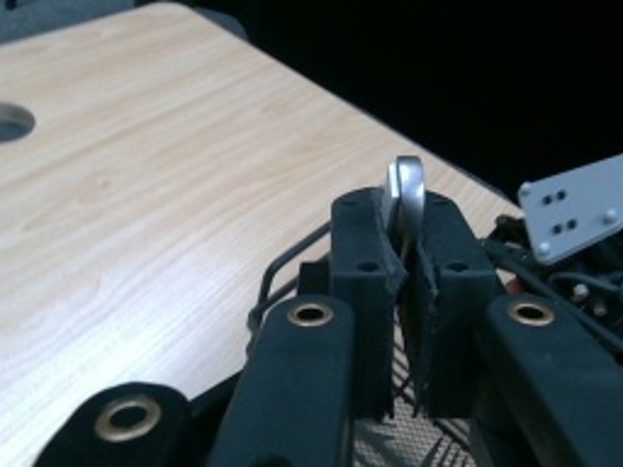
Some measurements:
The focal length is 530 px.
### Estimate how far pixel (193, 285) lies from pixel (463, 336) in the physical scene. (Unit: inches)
10.6 inches

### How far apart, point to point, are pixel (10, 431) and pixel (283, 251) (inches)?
7.2 inches

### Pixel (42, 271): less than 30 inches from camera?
Yes

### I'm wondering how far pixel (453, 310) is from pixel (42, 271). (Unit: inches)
11.8 inches

